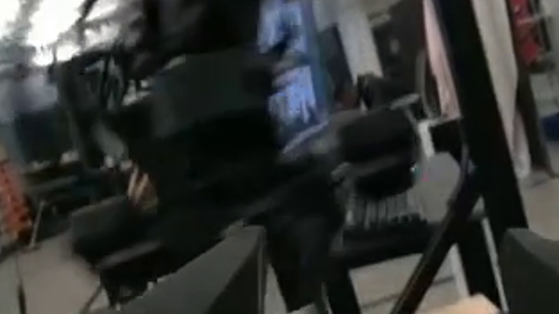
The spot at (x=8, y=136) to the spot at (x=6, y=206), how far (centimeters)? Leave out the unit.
55.8

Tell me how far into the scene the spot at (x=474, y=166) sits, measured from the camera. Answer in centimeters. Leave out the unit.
63.7

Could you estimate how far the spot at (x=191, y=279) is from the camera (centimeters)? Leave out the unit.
8.2

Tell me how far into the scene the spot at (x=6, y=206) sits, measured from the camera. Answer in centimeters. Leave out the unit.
483.9

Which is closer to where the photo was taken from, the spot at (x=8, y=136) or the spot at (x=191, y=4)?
spot at (x=191, y=4)

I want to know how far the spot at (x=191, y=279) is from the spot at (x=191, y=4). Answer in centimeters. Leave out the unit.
24.5

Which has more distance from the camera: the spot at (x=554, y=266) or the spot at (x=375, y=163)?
spot at (x=375, y=163)

